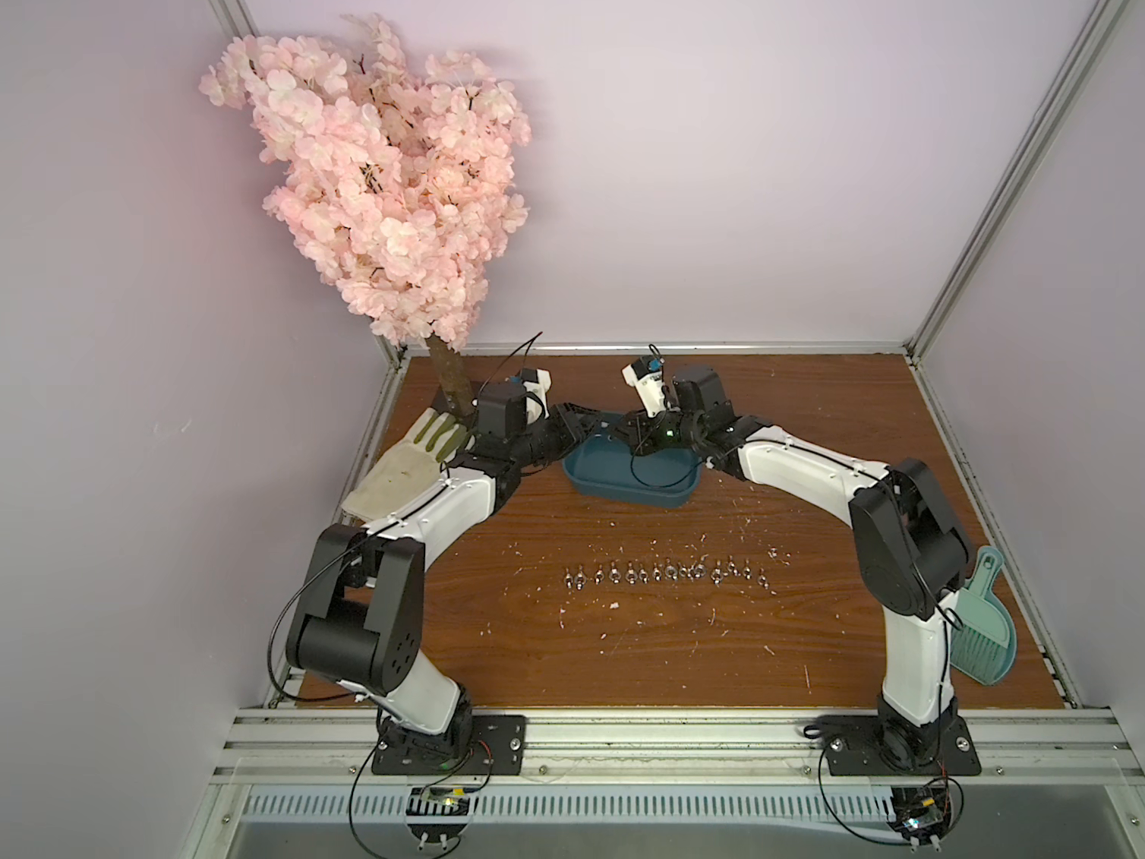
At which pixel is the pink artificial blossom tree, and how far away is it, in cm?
(403, 191), 73.0 cm
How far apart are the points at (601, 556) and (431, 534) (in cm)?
44.5
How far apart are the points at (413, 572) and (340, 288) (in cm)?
42.3
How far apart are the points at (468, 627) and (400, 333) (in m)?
0.473
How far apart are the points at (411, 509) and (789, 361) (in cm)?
90.5
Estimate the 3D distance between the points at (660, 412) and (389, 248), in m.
0.429
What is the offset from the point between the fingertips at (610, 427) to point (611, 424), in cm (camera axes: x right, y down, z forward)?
0.1, -0.4, -1.0
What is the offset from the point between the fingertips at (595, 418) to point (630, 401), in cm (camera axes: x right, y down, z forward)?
5.6, -2.9, -5.0
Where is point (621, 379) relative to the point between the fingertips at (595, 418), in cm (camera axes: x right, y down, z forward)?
4.2, -6.3, -4.2
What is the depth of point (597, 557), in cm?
92.6
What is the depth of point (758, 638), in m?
0.846
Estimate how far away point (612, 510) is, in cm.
98.1
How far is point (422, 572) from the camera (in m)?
0.489
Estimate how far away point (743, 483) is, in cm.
70.1
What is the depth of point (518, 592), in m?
0.892
